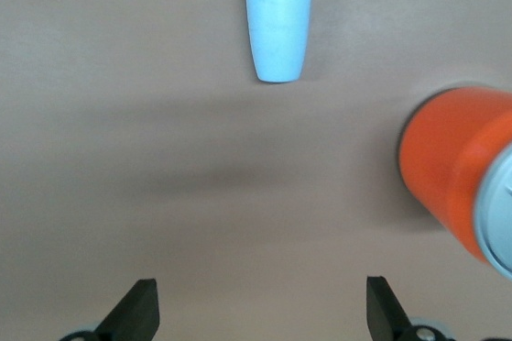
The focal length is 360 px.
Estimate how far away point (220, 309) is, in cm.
58.4
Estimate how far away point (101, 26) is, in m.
0.464
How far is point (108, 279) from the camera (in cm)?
57.0
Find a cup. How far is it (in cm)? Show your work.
Pixel: (278, 9)
Edges: (249, 34), (308, 34)
Span in pixels = 308 - 249 = 59 px
Actual span ~ 6.9 cm
Distance from the camera = focal length * actual span / span in pixels = 360 * 6.9 / 59 = 42.1 cm
